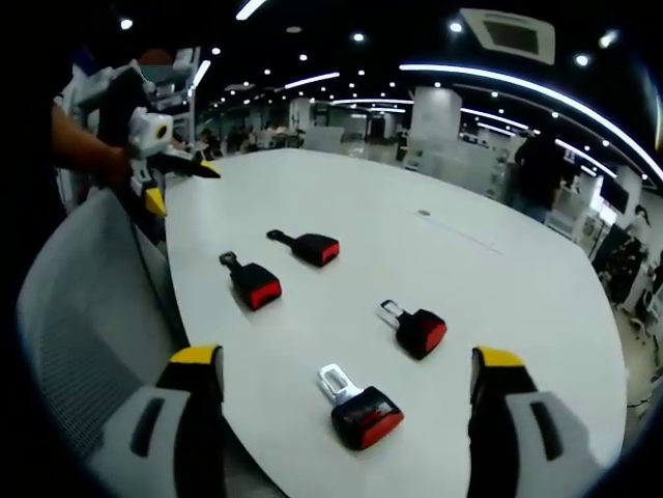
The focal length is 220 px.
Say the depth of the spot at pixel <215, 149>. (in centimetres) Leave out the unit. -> 399.6
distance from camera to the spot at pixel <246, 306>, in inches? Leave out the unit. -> 10.5
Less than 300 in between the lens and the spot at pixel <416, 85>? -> yep
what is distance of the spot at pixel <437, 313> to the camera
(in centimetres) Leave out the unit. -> 27.7
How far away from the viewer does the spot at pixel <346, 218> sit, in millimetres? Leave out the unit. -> 521
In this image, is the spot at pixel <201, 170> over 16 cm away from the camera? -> yep
